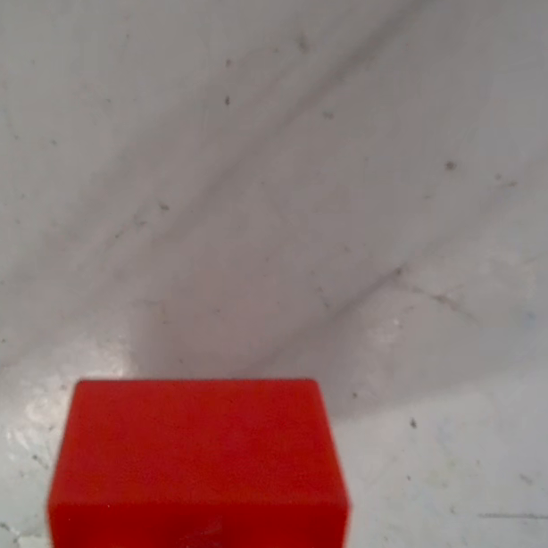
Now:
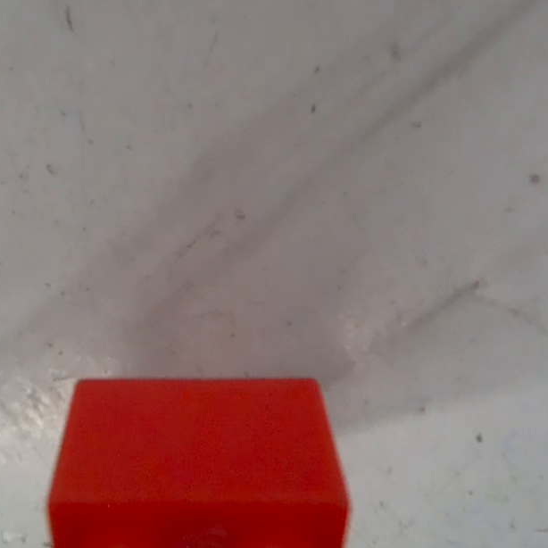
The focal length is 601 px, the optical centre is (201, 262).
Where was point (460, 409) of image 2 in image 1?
[392, 394]
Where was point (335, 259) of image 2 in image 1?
[258, 247]
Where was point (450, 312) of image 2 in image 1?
[375, 299]
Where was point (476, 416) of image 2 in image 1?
[408, 402]
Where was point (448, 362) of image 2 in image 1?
[377, 348]
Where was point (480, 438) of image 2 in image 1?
[414, 424]
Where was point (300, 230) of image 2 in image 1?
[223, 220]
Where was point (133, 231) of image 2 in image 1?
[63, 223]
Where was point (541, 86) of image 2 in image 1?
[450, 73]
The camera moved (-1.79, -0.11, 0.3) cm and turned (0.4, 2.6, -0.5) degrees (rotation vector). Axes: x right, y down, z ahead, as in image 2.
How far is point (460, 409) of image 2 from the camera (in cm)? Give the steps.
In image 1: (392, 394)
Lens distortion: small, but non-square pixels can throw off triangulation
Depth by eye: about 11.3 cm
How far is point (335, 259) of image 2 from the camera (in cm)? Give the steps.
In image 1: (258, 247)
Lens distortion: small
Without the rotation = (258, 247) rotated by (-0.4, -2.6, 0.5) degrees = (231, 252)
Parallax in x = 231 - 335 = -104 px
Pixels from centre = 231 - 201 = 30 px
Depth = (focal length * move right - pixels from centre * move ahead) / parallax = (601 * (-1.79) - 30 * 0.3) / (-104) = (-1075.79 - 9) / (-104) = -1084.79 / (-104) = 10.4 cm
